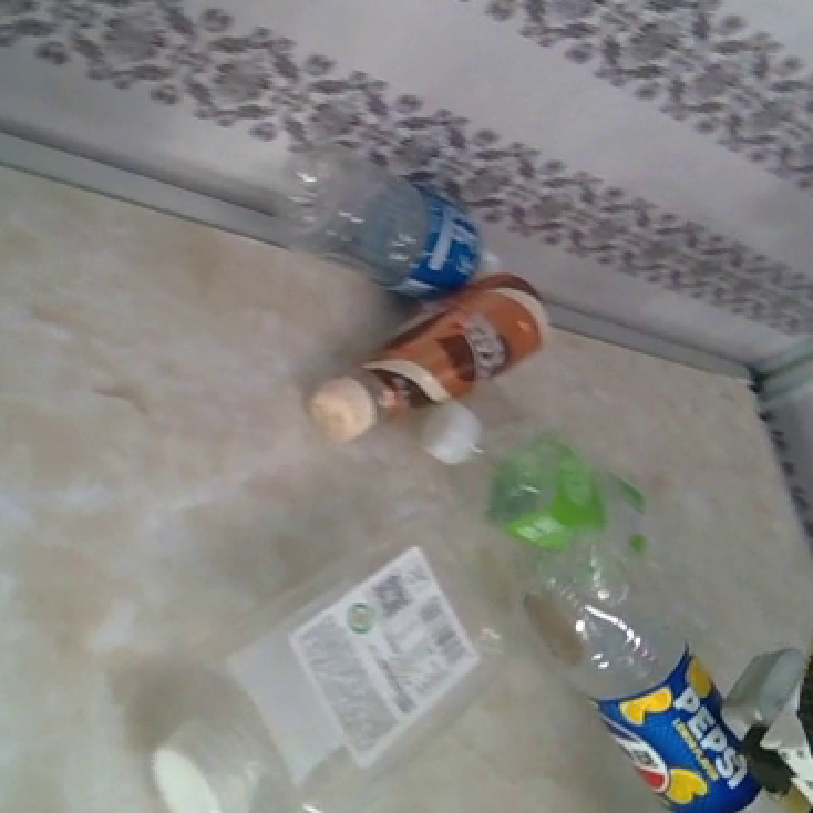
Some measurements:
Operator: State the distance between the gripper fingertips and the blue-labelled bottle at pixel x=672, y=736. In cm, please. A rough figure will do.
Robot: 36 cm.
